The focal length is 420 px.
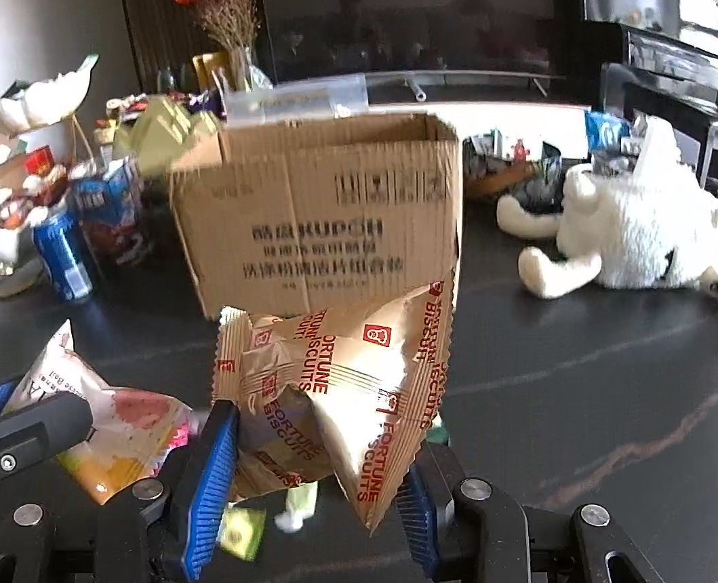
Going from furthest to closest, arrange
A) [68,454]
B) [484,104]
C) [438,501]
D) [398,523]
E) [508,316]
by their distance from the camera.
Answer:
[484,104] > [508,316] > [398,523] > [68,454] > [438,501]

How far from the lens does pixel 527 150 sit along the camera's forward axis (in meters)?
0.52

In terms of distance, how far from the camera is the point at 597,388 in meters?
0.29

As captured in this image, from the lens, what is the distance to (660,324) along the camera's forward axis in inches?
13.19

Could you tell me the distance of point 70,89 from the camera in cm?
45.9

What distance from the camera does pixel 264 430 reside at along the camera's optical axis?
10.5 cm

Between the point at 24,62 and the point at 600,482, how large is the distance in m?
3.22

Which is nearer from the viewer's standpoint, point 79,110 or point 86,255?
point 86,255

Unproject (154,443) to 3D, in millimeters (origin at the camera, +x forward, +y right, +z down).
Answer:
(126, -70, 53)

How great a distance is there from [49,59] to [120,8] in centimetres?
116.6

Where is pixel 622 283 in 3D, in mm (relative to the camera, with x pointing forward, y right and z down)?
(377, 279, -9)

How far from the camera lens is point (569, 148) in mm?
1405

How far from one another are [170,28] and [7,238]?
158.8 centimetres

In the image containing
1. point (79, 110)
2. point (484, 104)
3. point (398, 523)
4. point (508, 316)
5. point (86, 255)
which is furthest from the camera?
point (79, 110)

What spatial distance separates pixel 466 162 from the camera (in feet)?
1.79

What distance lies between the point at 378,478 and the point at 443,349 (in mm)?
35

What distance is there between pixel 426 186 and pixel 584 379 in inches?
7.70

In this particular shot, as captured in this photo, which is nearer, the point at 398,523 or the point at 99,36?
the point at 398,523

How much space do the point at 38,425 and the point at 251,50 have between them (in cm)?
173.2

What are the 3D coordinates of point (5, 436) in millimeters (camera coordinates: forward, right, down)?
(81, -98, 41)

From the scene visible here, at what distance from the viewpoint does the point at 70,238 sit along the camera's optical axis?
0.40 metres

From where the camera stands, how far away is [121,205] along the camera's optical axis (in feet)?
1.47
